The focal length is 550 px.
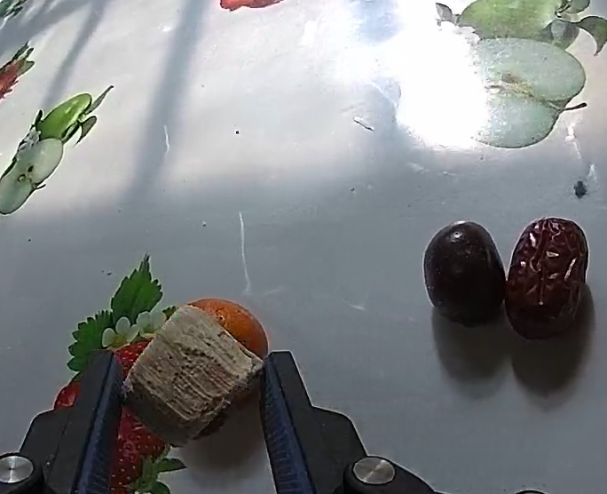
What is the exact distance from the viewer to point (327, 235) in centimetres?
18.1

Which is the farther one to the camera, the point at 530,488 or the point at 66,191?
the point at 66,191

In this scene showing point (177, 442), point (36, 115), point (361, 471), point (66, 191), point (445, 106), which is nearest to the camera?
point (361, 471)

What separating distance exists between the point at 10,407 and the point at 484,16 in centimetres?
25.7

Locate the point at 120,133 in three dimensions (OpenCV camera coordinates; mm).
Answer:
(-95, -60, 270)

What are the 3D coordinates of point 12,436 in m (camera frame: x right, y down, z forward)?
(-0.112, 0.078, 0.186)

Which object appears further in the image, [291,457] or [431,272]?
[431,272]

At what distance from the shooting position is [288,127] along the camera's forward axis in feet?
0.715

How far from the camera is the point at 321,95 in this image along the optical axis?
0.722 ft

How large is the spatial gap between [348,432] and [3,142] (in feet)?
1.121

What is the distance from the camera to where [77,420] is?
0.085 metres

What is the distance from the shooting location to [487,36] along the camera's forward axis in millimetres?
200

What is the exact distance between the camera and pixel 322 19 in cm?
25.1

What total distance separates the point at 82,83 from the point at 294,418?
30.5 centimetres

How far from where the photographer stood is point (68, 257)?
231 millimetres

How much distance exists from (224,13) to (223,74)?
0.061 metres

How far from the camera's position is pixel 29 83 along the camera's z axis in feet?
1.231

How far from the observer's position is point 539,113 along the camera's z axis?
0.172 metres

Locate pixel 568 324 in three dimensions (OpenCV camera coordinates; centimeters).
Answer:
(7.0, 2.0, 12.9)

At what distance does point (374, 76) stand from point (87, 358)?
159mm

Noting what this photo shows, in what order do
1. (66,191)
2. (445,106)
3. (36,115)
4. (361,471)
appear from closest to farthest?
1. (361,471)
2. (445,106)
3. (66,191)
4. (36,115)

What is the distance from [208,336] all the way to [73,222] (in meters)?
0.167

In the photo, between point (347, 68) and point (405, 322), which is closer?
point (405, 322)
